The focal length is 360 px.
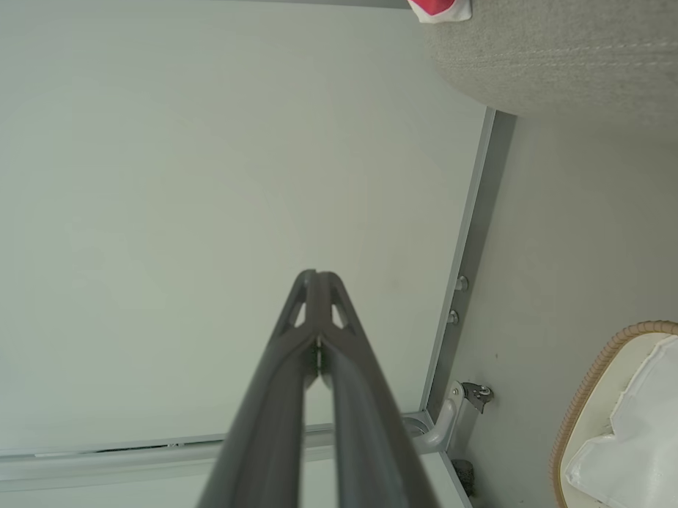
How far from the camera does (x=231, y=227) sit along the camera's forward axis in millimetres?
668

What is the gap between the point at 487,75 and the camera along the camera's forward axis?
283mm

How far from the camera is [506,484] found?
77.8 cm

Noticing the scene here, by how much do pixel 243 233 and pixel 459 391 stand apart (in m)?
0.578

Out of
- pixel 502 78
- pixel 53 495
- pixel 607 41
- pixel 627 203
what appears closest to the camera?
pixel 607 41

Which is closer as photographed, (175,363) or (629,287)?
(629,287)

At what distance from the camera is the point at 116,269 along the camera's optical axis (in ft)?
2.144

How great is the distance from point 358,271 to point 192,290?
0.345 meters

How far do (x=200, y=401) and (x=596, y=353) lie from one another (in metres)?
0.803

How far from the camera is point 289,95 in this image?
1.933 feet

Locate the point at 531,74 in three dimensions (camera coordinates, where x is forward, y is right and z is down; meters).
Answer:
(0.236, 0.122, -0.114)

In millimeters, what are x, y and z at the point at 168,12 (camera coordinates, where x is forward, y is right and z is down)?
(502, -252, -359)

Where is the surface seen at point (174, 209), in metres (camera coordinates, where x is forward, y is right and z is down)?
(0.628, -0.300, -0.080)

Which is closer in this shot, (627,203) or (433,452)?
(627,203)

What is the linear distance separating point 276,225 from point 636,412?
1.867 ft

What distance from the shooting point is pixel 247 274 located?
0.721m

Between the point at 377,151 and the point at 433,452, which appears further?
the point at 433,452

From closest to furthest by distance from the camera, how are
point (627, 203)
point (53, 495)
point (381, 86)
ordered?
point (627, 203), point (381, 86), point (53, 495)

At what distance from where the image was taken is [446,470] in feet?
2.788

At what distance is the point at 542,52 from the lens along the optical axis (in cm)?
21.3

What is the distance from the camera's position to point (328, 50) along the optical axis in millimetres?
571

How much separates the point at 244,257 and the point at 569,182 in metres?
0.575

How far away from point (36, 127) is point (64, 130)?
0.137 ft
